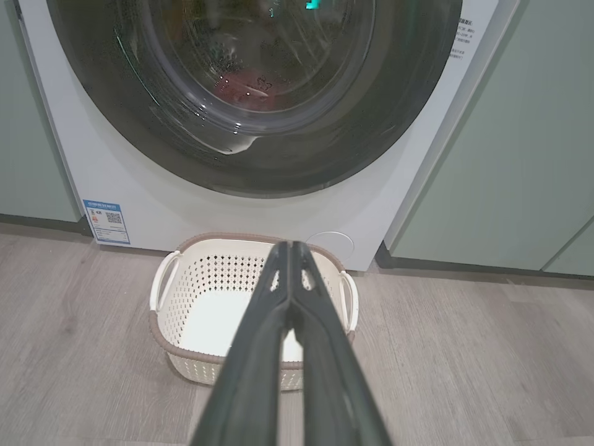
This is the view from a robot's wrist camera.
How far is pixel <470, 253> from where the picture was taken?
Maybe 68.6 cm.
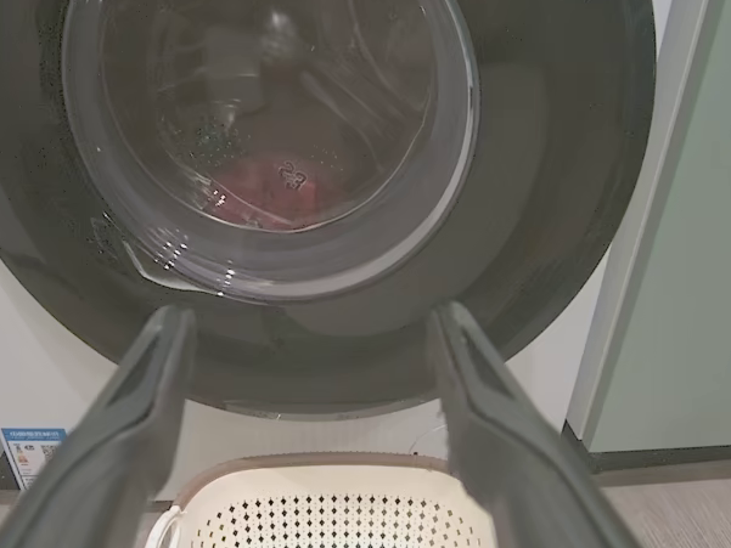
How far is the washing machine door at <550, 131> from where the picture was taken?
Maybe 38.4 cm.
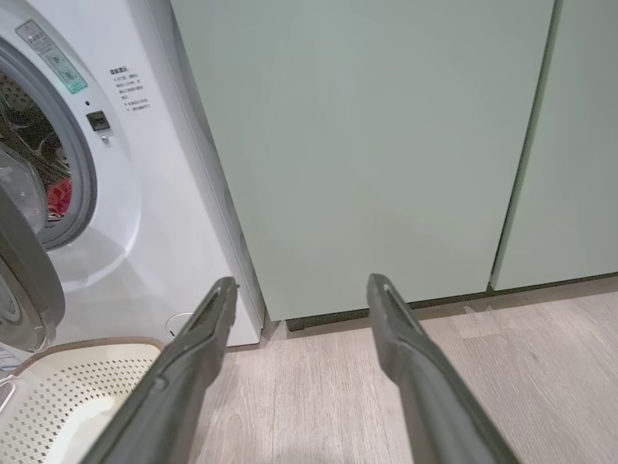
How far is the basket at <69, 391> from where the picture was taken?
Maybe 57.0 cm.
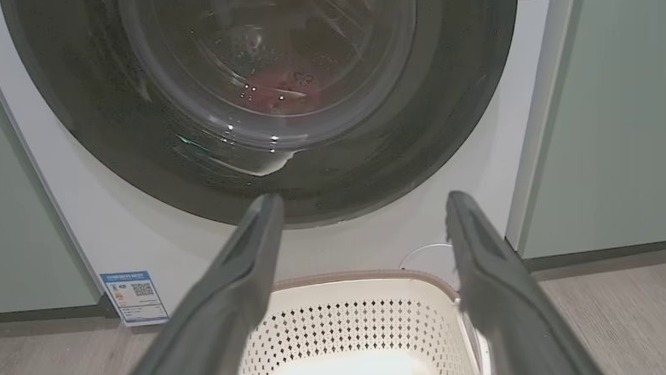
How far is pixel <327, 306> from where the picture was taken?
Maybe 60.7 cm.
